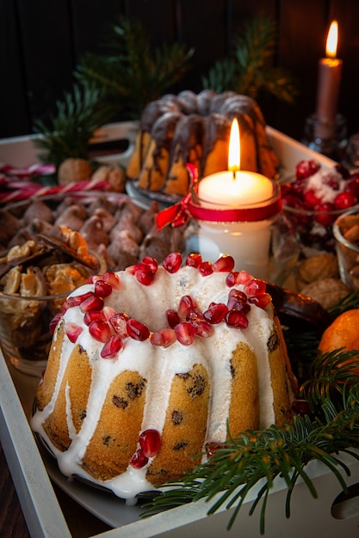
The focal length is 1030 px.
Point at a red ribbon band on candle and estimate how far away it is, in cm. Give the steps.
Pixel: (213, 213)
Edges: (160, 211), (281, 210)
Size in pixels = √((281 - 160)² + (211 - 210)²) = 121 px
True size ≈ 9.2 cm
Depth = focal length · true size / size in pixels = 1030 · 9.2 / 121 = 78.3 cm
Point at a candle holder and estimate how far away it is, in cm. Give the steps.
Pixel: (244, 235)
Edges: (187, 210), (299, 253)
Size in pixels = √((299 - 187)² + (253 - 210)²) = 120 px
True size ≈ 9.3 cm
Depth = focal length · true size / size in pixels = 1030 · 9.3 / 120 = 79.8 cm
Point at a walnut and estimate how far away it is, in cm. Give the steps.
Pixel: (326, 291)
Edges: (300, 291), (349, 291)
Size in pixels = 349 - 300 = 49 px
True size ≈ 3.9 cm
Depth = focal length · true size / size in pixels = 1030 · 3.9 / 49 = 82.0 cm
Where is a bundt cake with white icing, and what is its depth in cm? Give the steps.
Pixel: (161, 371)
Edges: (45, 441), (269, 304)
Size in pixels = √((269 - 45)² + (441 - 304)²) = 263 px
True size ≈ 16.2 cm
Depth = focal length · true size / size in pixels = 1030 · 16.2 / 263 = 63.4 cm
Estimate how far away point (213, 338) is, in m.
0.635
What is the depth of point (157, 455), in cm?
63.6
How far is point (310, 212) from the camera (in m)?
0.875
